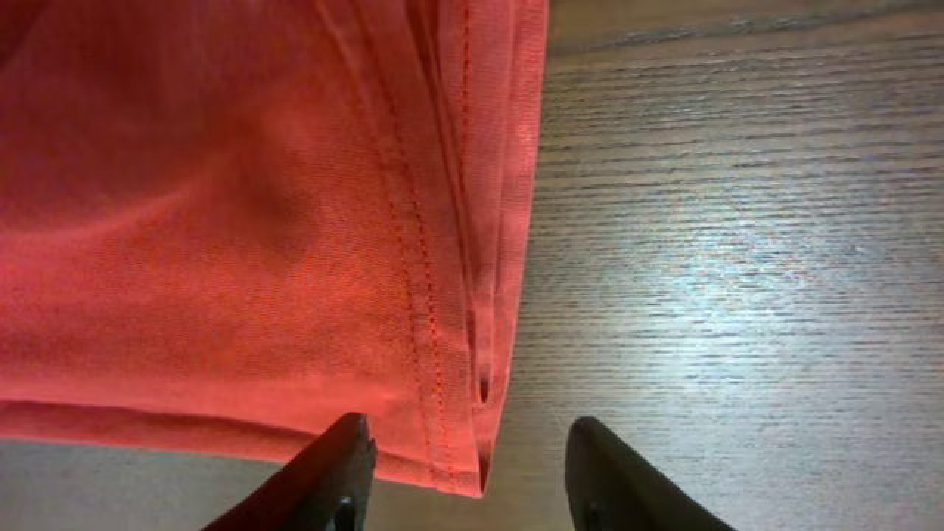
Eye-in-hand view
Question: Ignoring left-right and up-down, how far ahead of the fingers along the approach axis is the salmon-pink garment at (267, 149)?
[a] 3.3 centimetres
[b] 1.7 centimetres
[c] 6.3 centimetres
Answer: [a]

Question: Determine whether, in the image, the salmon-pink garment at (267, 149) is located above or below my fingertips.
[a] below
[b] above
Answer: [b]

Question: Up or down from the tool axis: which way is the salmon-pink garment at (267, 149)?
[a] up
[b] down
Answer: [a]

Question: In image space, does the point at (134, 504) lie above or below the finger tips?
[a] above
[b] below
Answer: [b]

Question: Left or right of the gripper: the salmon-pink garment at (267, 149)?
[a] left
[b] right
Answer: [a]

